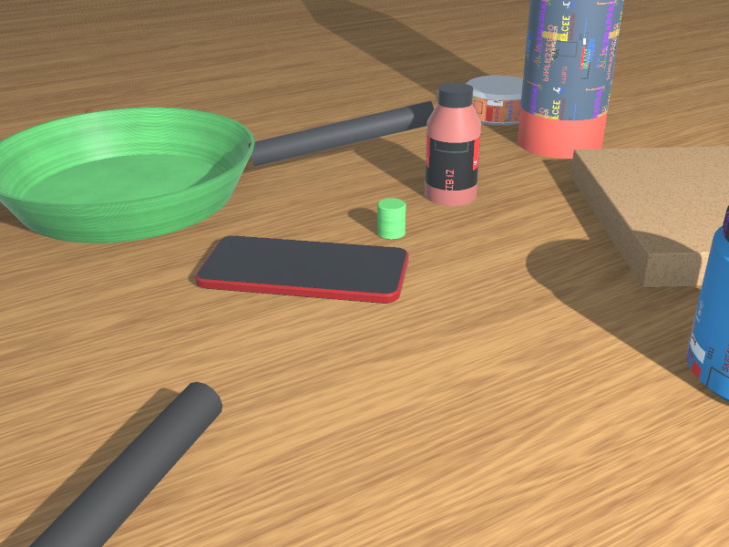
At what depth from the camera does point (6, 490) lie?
1.371 feet

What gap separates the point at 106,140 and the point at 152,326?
33.4cm

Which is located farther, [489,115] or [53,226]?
[489,115]

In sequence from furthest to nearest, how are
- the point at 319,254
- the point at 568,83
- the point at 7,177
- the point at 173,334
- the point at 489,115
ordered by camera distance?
the point at 489,115 > the point at 568,83 > the point at 7,177 > the point at 319,254 > the point at 173,334

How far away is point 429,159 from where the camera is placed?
0.707 m

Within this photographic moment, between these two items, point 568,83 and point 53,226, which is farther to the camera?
point 568,83

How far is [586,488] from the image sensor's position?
16.36 inches

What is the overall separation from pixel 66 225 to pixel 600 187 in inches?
17.43

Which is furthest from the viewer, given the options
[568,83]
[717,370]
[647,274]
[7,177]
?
[568,83]

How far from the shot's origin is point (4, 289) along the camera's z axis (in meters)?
0.596

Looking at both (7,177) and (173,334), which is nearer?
(173,334)

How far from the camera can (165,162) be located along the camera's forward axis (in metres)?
0.800

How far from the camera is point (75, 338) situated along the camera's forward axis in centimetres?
53.9

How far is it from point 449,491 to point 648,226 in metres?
0.303

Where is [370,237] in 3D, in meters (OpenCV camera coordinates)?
(0.005, -0.030, 0.664)

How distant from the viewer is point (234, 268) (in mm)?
603

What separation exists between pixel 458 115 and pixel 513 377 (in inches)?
10.67

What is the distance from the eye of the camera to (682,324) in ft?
1.797

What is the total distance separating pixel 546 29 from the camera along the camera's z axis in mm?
762

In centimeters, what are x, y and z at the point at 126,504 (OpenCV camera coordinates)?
(-11.5, 11.1, 38.6)

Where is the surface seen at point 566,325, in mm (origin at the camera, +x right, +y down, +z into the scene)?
(138, 35, 548)

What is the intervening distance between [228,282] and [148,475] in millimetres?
210

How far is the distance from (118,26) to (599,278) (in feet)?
3.376
